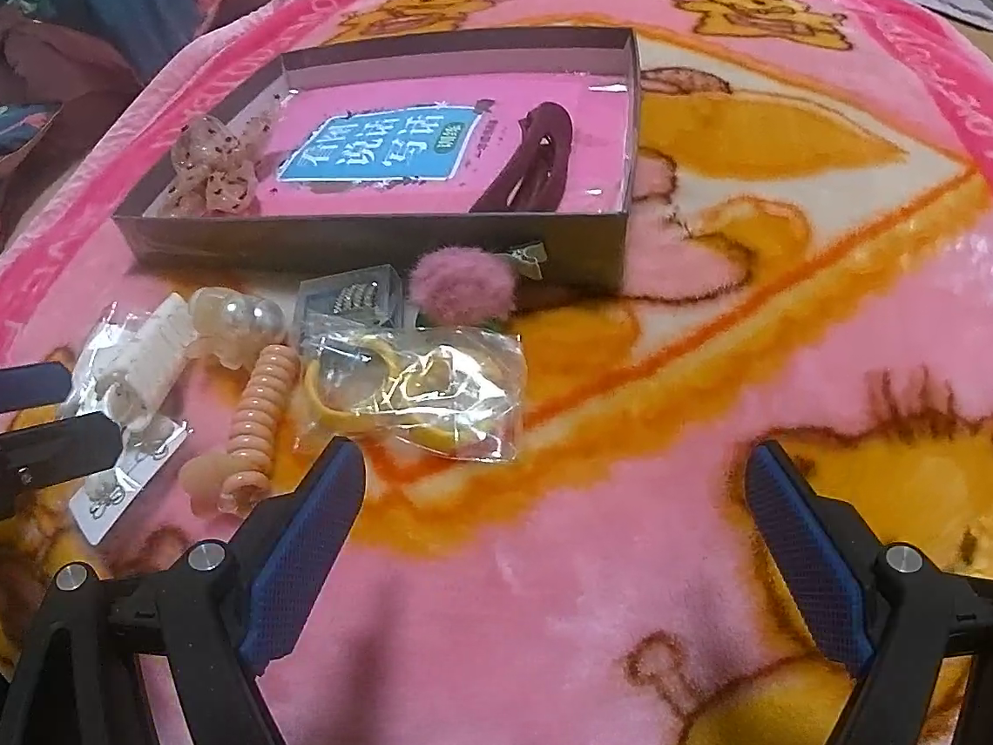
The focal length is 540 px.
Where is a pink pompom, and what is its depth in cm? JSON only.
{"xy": [455, 285], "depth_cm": 19.7}
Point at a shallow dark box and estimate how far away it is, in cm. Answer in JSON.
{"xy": [585, 246], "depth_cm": 21.1}
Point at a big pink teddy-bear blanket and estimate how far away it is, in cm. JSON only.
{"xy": [557, 654], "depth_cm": 13.0}
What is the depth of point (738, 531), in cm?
15.1
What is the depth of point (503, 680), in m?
0.12
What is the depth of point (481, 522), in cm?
15.8
